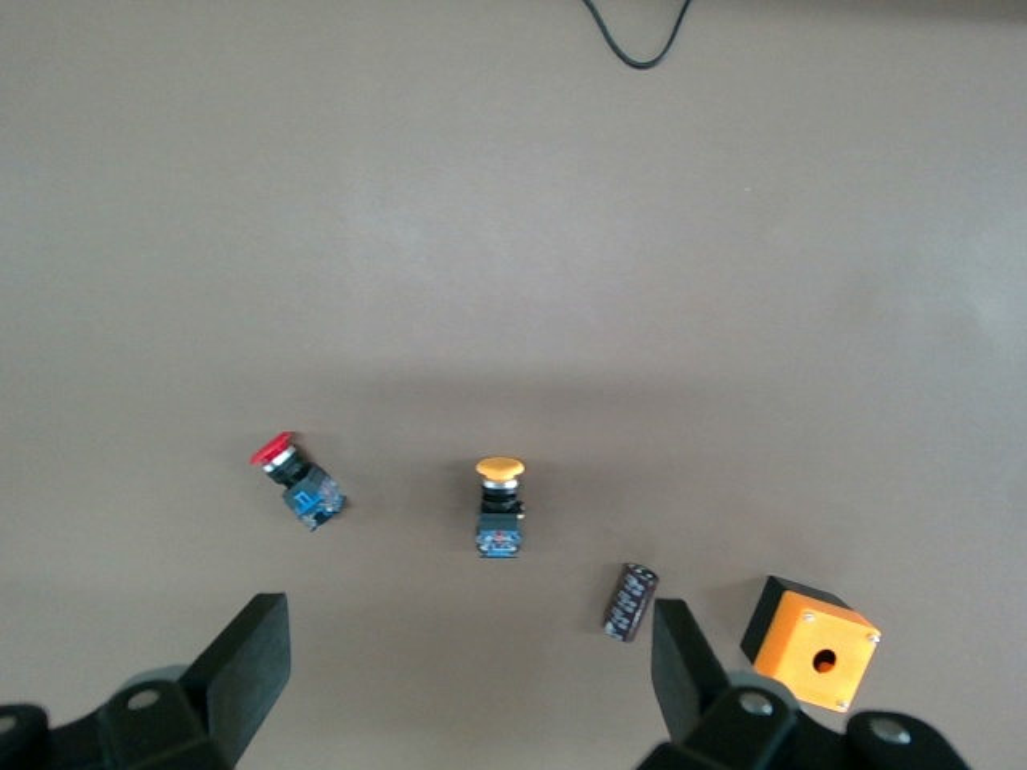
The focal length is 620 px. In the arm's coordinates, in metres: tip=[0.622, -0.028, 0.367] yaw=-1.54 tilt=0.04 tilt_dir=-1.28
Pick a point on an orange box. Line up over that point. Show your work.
Orange box: pixel (815, 645)
Spot straight below the gripper: (484, 412)
Offset right in the image ≈ 0.265 m
Offset up in the image ≈ -0.188 m
Image right, in the arm's axes = (cos(yaw), sin(yaw)) = (cos(-1.54), sin(-1.54)) = (0.031, -1.000)
Image up, in the arm's axes = (-sin(yaw), cos(yaw)) = (1.000, 0.031)
Move = offset right × image right + offset up × image up = 0.265 × (0.031, -1.000) + (-0.188) × (1.000, 0.031) = (-0.180, -0.271) m
Goal = tip + move = (0.622, -0.028) + (-0.180, -0.271) = (0.442, -0.299) m
Distance to move = √((-0.180)² + (-0.271)²) = 0.325 m
Lined up before the move (within 0.02 m)? 0.325 ≥ 0.02, so no
